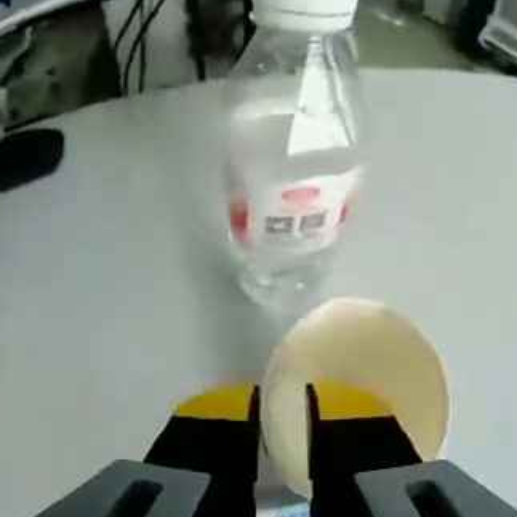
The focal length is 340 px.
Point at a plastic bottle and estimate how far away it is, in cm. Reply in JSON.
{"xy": [293, 88], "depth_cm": 9.5}
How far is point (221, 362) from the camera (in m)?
0.18
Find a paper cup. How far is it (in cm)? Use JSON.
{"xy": [349, 341], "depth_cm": 12.3}
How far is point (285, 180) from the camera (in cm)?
11.3
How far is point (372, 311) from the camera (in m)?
0.12
